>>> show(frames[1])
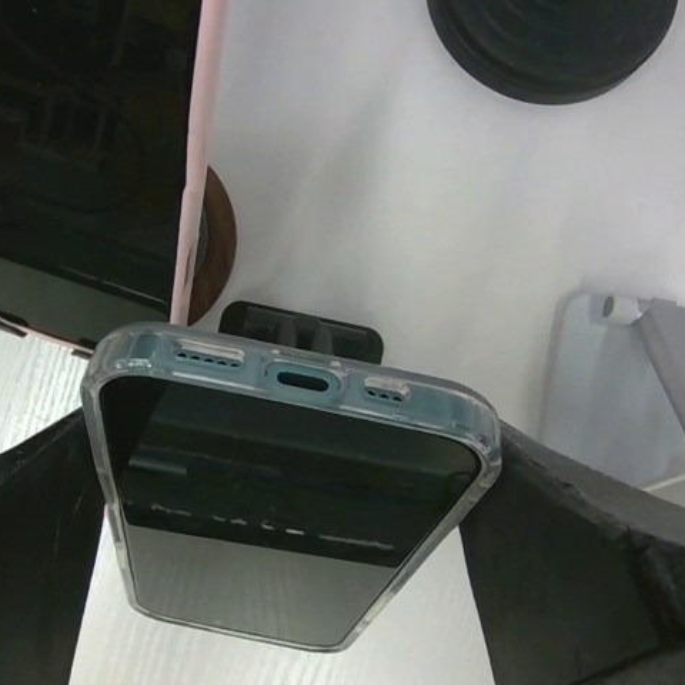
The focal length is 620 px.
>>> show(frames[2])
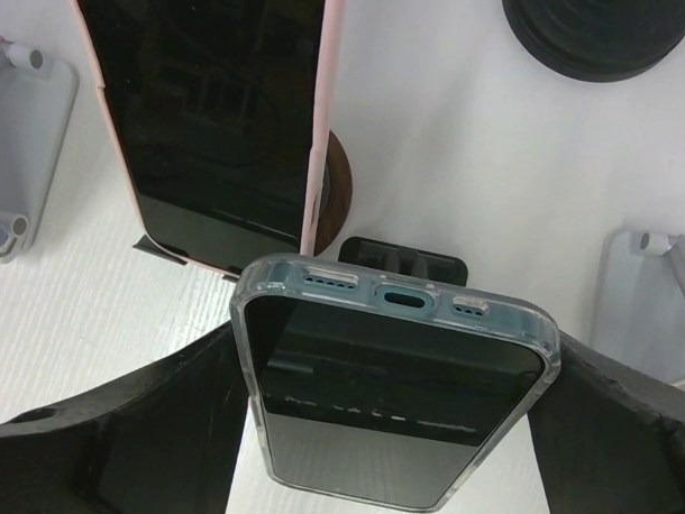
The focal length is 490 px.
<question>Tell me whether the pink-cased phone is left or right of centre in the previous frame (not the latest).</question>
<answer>Left.</answer>
